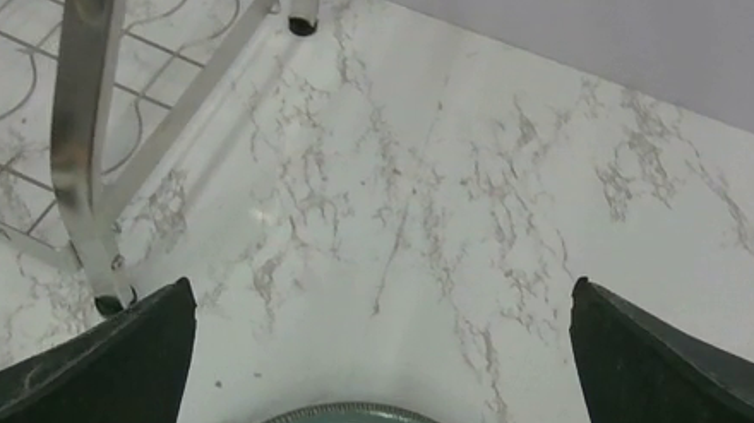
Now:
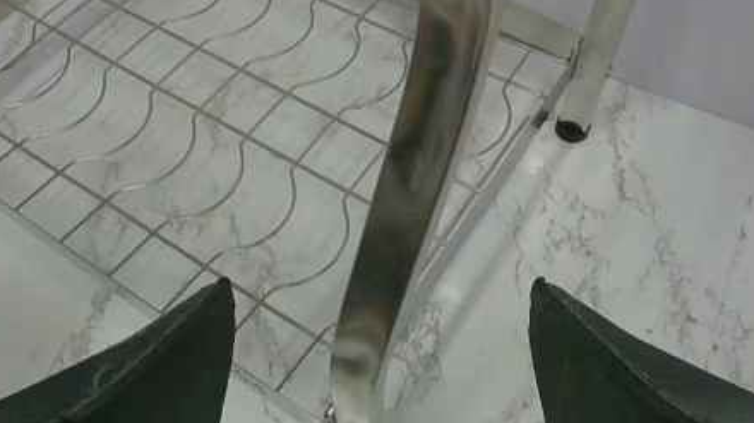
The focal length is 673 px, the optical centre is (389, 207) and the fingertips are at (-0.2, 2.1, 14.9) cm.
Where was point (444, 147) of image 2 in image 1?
out of view
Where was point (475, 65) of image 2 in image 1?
out of view
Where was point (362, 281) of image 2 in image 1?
[61, 117]
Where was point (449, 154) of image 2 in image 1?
out of view
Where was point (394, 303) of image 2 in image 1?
[89, 132]
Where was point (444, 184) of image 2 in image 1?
[114, 10]
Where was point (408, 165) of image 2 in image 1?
out of view
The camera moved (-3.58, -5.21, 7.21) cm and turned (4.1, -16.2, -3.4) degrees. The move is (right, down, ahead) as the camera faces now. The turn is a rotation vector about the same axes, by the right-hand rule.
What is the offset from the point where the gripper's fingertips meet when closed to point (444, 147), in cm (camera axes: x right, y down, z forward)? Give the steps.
In image 1: out of view, so can't triangulate
Depth by eye ≈ 17.8 cm
Right of the camera = (x − centre x) × depth / focal length = (444 − 389) × 17.8 / 673 = 1.5 cm
Down from the camera = (y − centre y) × depth / focal length = (147 − 207) × 17.8 / 673 = -1.6 cm
Offset = (right, down, depth) − fingertips = (1.5, -1.6, 17.8) − (-0.2, 2.1, 14.9) = (1.7, -3.7, 2.9) cm
Between the fingers? no
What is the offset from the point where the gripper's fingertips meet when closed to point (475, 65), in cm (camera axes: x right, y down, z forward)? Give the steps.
In image 1: out of view, so can't triangulate
Depth by eye ≈ 16.4 cm
Right of the camera = (x − centre x) × depth / focal length = (475 − 389) × 16.4 / 673 = 2.1 cm
Down from the camera = (y − centre y) × depth / focal length = (65 − 207) × 16.4 / 673 = -3.5 cm
Offset = (right, down, depth) − fingertips = (2.1, -3.5, 16.4) − (-0.2, 2.1, 14.9) = (2.3, -5.6, 1.5) cm
Between the fingers? no
